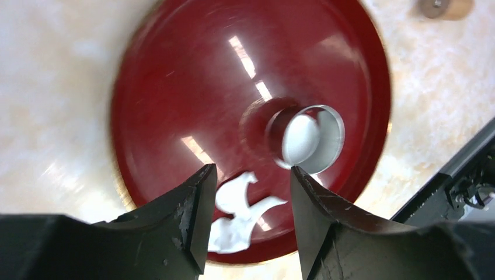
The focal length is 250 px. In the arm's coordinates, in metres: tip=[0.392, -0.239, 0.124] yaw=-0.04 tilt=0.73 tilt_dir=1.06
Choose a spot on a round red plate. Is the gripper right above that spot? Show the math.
Round red plate: at (231, 59)
Where the gripper would land: (210, 136)
Offset right in the picture ≈ 0.021 m
Offset up in the picture ≈ 0.072 m
Picture right, in the arm's axes = (cos(yaw), sin(yaw)) = (cos(-0.04), sin(-0.04)) = (0.999, -0.040)
Picture up, in the arm's axes = (-sin(yaw), cos(yaw)) = (0.040, 0.999)
Move = offset right × picture right + offset up × picture up = 0.021 × (0.999, -0.040) + 0.072 × (0.040, 0.999) = (0.024, 0.071) m
New position = tip + move = (0.392, -0.239) + (0.024, 0.071) = (0.416, -0.168) m
Distance to move = √(0.024² + 0.071²) = 0.075 m
Lined up (within 0.02 m)? 0.075 ≥ 0.02, so no
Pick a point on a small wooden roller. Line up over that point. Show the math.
Small wooden roller: at (449, 11)
Where the gripper would land: (210, 136)
Offset right in the picture ≈ 0.279 m
Offset up in the picture ≈ 0.132 m
Picture right, in the arm's axes = (cos(yaw), sin(yaw)) = (cos(-0.04), sin(-0.04)) = (0.999, -0.040)
Picture up, in the arm's axes = (-sin(yaw), cos(yaw)) = (0.040, 0.999)
Move = offset right × picture right + offset up × picture up = 0.279 × (0.999, -0.040) + 0.132 × (0.040, 0.999) = (0.284, 0.121) m
New position = tip + move = (0.392, -0.239) + (0.284, 0.121) = (0.676, -0.118) m
Distance to move = √(0.284² + 0.121²) = 0.309 m
Lined up already (within 0.02 m)? 0.309 ≥ 0.02, so no
